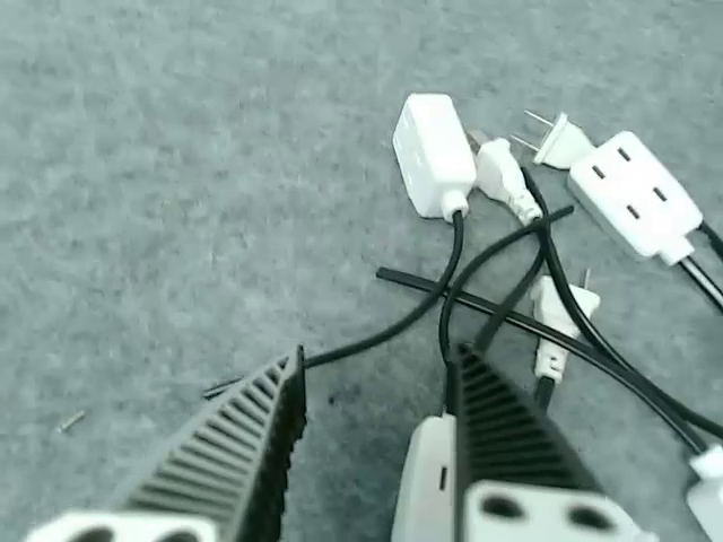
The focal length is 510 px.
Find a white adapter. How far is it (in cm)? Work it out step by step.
Location: (432, 154)
Endpoints: (400, 168), (469, 145)
Size in pixels = √((469 − 400)² + (168 − 145)²) = 73 px
Physical size ≈ 2.5 cm
Depth = focal length × physical size / size in pixels = 510 × 2.5 / 73 = 17.5 cm
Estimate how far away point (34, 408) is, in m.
0.15
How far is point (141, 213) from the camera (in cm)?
17.0
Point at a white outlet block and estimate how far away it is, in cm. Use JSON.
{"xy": [635, 195], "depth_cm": 17.5}
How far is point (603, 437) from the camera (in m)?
0.16
